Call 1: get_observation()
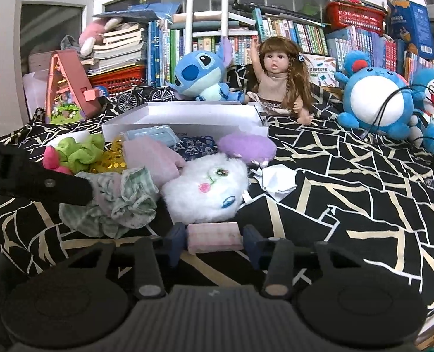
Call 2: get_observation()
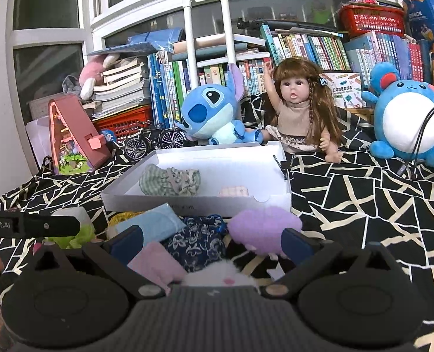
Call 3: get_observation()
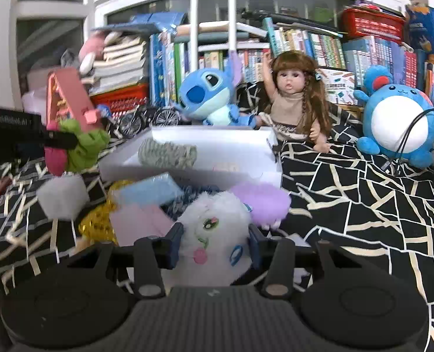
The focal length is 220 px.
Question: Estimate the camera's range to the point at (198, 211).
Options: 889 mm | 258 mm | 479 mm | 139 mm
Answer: 139 mm

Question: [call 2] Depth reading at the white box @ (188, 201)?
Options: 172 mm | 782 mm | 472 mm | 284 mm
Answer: 284 mm

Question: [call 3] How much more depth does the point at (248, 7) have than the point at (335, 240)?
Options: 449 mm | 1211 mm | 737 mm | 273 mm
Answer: 449 mm

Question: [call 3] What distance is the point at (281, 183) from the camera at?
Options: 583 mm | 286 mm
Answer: 286 mm

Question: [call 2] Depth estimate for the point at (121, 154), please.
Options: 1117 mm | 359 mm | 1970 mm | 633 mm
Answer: 633 mm

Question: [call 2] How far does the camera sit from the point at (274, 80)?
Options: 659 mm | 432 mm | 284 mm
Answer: 432 mm

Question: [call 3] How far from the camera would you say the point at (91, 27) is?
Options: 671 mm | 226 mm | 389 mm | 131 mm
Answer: 671 mm

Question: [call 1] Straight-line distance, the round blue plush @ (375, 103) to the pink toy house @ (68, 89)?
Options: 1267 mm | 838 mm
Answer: 838 mm

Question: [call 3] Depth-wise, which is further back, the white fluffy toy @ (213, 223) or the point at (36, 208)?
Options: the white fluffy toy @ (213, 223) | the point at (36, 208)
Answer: the point at (36, 208)

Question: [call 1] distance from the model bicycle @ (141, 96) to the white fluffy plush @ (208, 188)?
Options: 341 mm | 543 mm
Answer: 543 mm

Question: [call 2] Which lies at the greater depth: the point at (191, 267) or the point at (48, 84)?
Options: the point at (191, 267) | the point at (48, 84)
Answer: the point at (48, 84)

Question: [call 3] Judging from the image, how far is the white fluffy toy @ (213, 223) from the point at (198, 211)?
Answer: 15 mm.

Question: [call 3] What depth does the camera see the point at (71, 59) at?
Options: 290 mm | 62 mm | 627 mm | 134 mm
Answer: 627 mm

